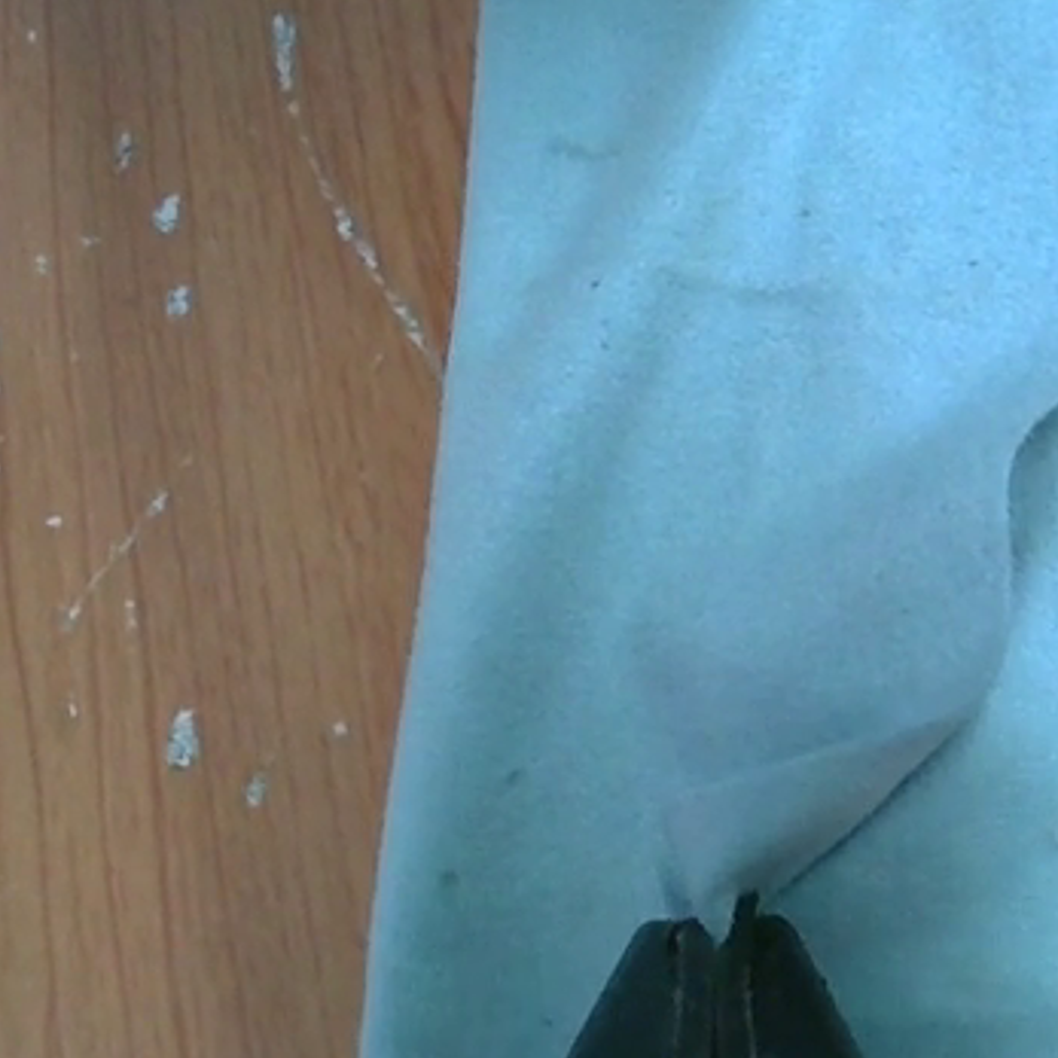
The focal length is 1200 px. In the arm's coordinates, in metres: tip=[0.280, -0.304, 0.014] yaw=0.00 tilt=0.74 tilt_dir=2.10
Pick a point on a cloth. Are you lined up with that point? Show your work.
Cloth: at (803, 602)
Where the gripper would land if lowered vertically: (711, 997)
Error right in the picture ≈ 0.008 m
Error up in the picture ≈ 0.032 m
Picture right, in the arm's axes = (cos(yaw), sin(yaw)) = (cos(0.00), sin(0.00)) = (1.000, 0.000)
Picture up, in the arm's axes = (-sin(yaw), cos(yaw)) = (0.000, 1.000)
Move = error right × picture right + error up × picture up = 0.008 × (1.000, 0.000) + 0.032 × (0.000, 1.000) = (0.008, 0.032) m
New position = tip + move = (0.280, -0.304) + (0.008, 0.032) = (0.288, -0.272) m
Distance to move = √(0.008² + 0.032²) = 0.033 m
Lined up (within 0.02 m)? 0.033 ≥ 0.02, so no
